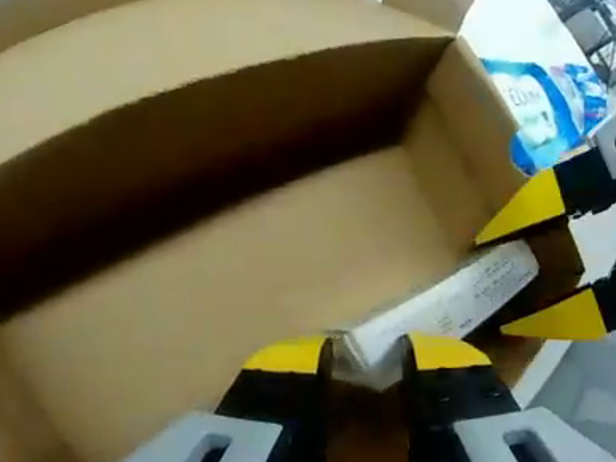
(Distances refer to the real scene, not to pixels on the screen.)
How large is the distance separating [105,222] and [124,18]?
112mm

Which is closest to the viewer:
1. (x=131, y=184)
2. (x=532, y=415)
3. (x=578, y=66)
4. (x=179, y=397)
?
(x=532, y=415)

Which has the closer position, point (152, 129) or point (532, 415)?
point (532, 415)

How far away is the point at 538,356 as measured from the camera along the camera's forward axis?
0.750 ft

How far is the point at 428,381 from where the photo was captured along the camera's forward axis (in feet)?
0.248

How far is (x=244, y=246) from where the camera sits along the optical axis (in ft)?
0.583

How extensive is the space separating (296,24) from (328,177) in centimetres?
9.4

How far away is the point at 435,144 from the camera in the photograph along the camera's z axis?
0.194 metres

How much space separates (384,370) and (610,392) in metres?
0.269

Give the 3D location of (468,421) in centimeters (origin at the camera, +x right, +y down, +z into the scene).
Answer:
(3.1, 4.1, 5.6)

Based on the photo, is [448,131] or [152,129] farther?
[448,131]

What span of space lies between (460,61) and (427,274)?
0.132 meters

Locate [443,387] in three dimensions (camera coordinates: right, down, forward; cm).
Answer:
(3.1, 4.0, 7.2)

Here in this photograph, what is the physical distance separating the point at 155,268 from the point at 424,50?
0.582ft

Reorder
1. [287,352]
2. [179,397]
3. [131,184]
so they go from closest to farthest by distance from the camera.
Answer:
1. [287,352]
2. [131,184]
3. [179,397]

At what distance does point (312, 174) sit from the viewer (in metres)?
0.199

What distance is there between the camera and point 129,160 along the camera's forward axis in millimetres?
113

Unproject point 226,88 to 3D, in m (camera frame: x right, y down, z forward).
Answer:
(-0.030, -0.048, 0.108)

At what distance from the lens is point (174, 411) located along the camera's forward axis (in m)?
0.146

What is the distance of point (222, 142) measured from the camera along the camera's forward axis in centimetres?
14.0

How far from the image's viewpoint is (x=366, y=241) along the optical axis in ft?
0.656
